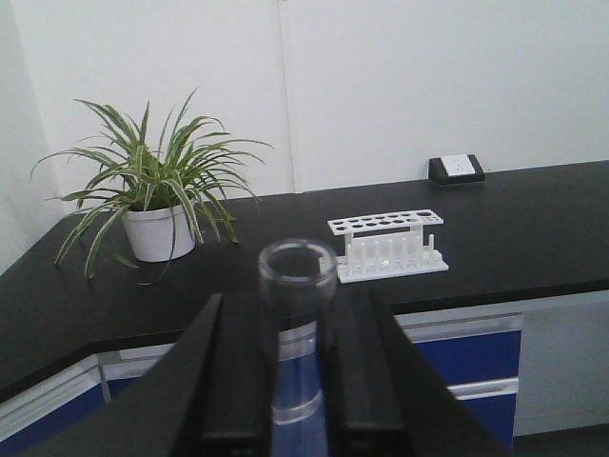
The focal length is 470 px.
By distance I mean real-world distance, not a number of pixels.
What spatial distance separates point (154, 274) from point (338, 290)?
97.4cm

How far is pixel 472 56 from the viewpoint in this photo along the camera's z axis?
4.760 ft

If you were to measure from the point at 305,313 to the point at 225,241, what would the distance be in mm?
1086

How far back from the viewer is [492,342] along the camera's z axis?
0.921 metres

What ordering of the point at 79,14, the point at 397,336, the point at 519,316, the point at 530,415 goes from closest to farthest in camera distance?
the point at 397,336, the point at 519,316, the point at 79,14, the point at 530,415

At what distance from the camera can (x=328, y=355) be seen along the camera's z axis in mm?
92

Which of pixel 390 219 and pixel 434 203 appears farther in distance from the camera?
pixel 434 203

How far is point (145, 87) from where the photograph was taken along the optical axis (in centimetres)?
138.6

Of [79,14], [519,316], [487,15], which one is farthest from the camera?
[487,15]

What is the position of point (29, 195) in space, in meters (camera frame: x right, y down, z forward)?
(-0.707, -0.040, 1.267)

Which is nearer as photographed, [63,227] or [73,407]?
[73,407]

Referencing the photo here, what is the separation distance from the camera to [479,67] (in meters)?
1.463

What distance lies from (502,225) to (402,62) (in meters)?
0.598

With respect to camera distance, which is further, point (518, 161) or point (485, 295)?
point (518, 161)

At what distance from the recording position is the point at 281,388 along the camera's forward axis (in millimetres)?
103

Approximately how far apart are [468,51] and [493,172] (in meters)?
0.398

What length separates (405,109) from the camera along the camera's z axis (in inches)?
58.35

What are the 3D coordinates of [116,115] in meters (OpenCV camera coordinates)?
(-0.396, -0.212, 1.051)

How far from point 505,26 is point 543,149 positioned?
422 millimetres

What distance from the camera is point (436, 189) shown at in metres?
1.436

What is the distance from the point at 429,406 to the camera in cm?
7.3

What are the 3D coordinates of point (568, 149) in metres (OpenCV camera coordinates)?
(0.911, -0.202, 1.575)

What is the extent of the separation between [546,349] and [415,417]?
1.599 m
